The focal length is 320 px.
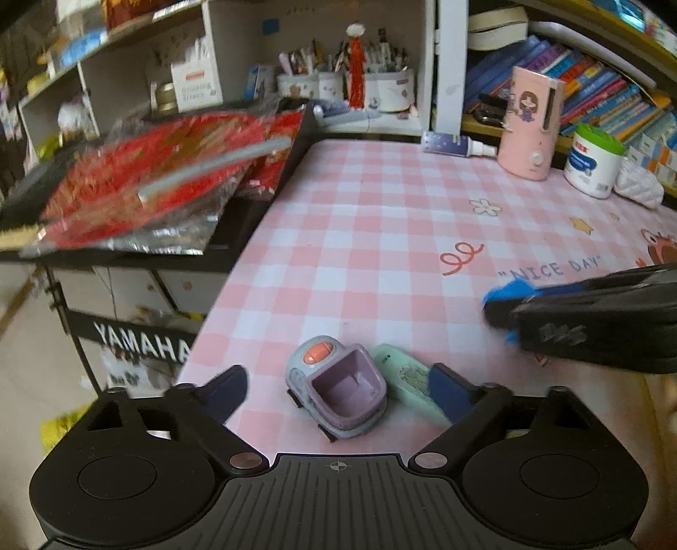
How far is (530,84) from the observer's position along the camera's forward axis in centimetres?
30.3

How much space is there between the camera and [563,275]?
260mm

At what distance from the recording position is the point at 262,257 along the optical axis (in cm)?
29.3

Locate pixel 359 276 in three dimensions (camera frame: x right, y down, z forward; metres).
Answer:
(0.016, -0.013, 0.269)

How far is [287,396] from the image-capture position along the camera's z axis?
0.645 ft

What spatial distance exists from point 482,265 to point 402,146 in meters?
0.292

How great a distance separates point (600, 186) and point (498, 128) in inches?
7.97

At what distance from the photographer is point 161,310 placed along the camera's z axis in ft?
3.524

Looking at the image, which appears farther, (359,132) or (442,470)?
(359,132)

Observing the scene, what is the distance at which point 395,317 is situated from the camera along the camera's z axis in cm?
23.8

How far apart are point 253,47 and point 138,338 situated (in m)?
0.806

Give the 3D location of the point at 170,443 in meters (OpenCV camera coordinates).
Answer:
(-0.040, 0.035, 0.060)

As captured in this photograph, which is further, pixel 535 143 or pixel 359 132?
pixel 359 132

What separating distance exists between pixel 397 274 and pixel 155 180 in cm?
27.6

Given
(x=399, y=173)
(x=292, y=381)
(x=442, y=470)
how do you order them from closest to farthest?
(x=442, y=470) < (x=292, y=381) < (x=399, y=173)

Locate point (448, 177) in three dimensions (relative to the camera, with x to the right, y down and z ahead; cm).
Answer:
(14.6, -15.5, 39.2)

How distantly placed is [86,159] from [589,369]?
77.4 centimetres

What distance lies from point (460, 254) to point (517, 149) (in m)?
0.249

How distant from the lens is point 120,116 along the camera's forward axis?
625 millimetres

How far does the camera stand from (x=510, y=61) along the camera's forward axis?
0.397 m

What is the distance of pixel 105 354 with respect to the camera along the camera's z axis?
903mm

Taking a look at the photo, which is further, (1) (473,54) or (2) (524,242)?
(1) (473,54)

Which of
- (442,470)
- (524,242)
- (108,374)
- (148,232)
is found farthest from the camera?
(108,374)
